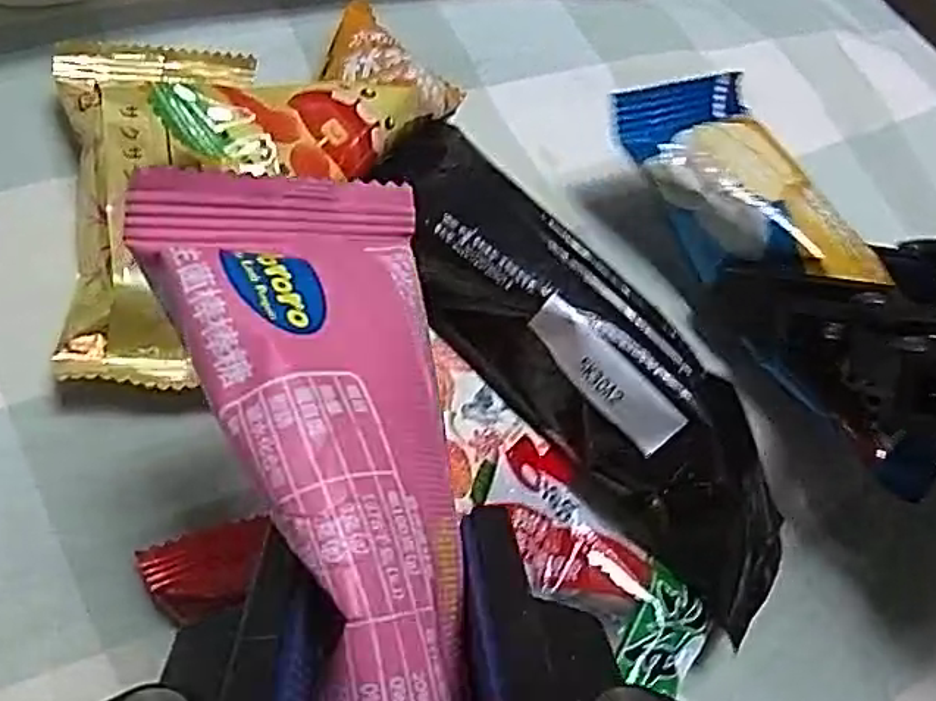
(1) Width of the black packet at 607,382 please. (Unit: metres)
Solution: Around 0.039 metres
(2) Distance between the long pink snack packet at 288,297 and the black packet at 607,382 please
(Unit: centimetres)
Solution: Around 10.7 centimetres
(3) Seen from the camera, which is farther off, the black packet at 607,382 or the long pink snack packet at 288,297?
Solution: The black packet
